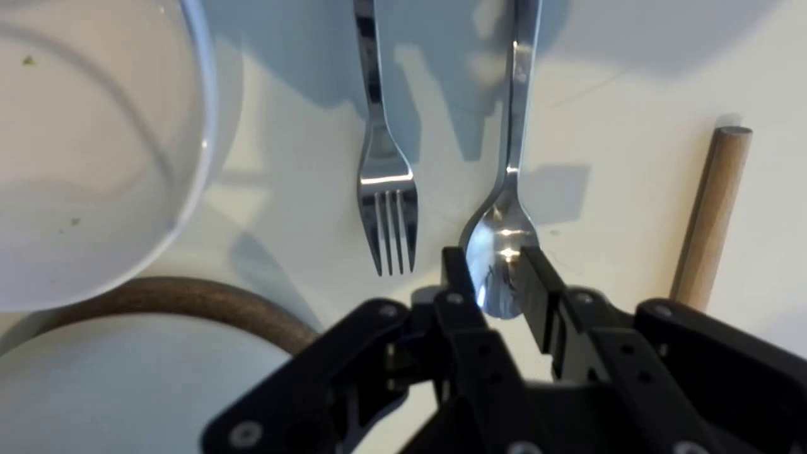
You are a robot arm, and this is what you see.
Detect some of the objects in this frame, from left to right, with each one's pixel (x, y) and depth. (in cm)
- white bowl: [108, 108]; 18.4 cm
- white bowl: [139, 383]; 17.7 cm
- metal fork: [387, 194]; 21.2 cm
- metal spoon: [492, 241]; 22.3 cm
- wooden stick: [704, 241]; 23.3 cm

